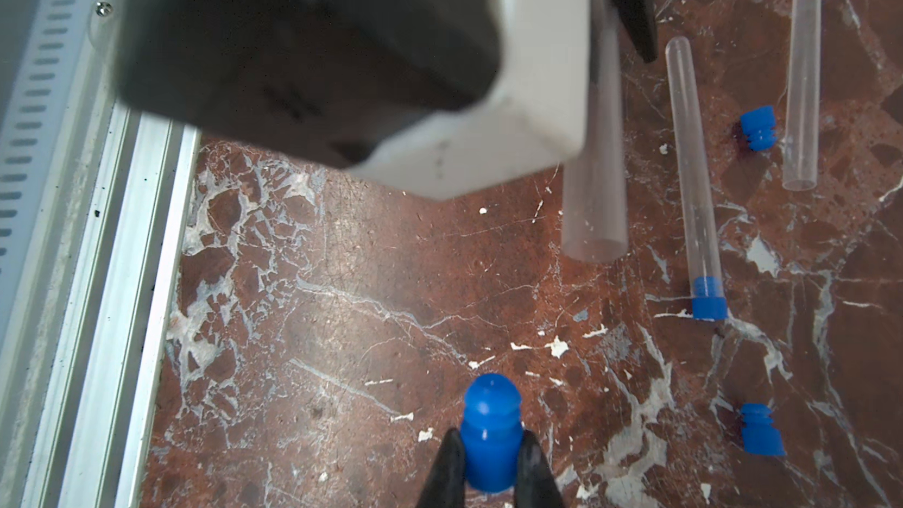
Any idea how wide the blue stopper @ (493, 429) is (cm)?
1.5 cm
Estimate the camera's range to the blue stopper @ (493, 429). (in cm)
8.4 cm
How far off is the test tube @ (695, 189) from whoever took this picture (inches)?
8.1 in
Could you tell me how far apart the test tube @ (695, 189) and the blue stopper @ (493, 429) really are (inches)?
7.2 in
